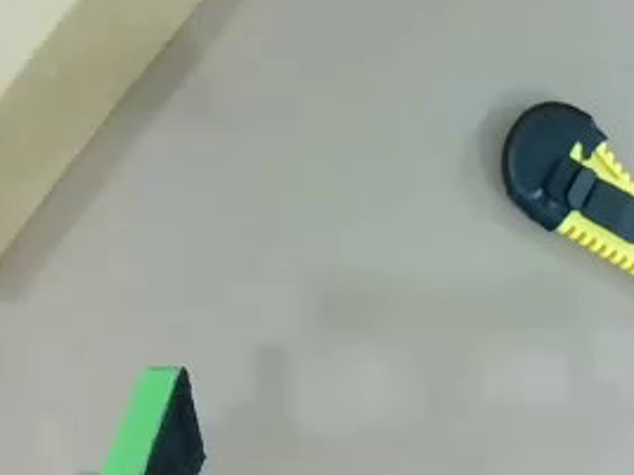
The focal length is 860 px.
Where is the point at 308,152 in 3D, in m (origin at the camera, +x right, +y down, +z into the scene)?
(-0.003, -0.026, 0.265)

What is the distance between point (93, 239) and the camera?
26.2cm

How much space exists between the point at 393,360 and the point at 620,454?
8.3cm

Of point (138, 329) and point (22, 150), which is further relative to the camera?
point (138, 329)

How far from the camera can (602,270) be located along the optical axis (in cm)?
26.8

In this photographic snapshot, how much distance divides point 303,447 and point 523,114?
12.5 centimetres

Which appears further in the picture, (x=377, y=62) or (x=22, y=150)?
(x=377, y=62)

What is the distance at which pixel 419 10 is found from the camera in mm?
267

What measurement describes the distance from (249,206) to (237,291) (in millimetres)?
26

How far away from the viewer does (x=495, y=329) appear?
10.46 inches

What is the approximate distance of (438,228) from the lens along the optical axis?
26.6 centimetres

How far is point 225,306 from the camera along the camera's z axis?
0.862ft

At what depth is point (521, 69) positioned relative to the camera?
0.268 m

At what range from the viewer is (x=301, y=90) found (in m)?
0.265

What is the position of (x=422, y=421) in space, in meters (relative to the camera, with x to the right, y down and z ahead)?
(0.032, 0.058, 0.264)

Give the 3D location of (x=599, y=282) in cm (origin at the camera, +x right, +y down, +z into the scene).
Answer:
(9.1, 1.6, 26.7)

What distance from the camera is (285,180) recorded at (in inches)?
10.40

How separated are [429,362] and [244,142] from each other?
0.089m

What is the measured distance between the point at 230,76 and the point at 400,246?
0.075 m

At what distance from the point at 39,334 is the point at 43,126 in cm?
7.4

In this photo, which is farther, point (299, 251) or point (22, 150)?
point (299, 251)
